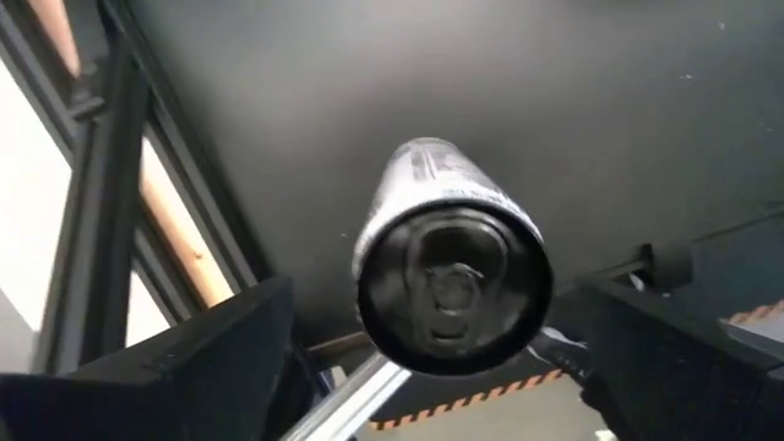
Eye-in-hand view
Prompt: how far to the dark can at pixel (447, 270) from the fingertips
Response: About 0.8 centimetres.

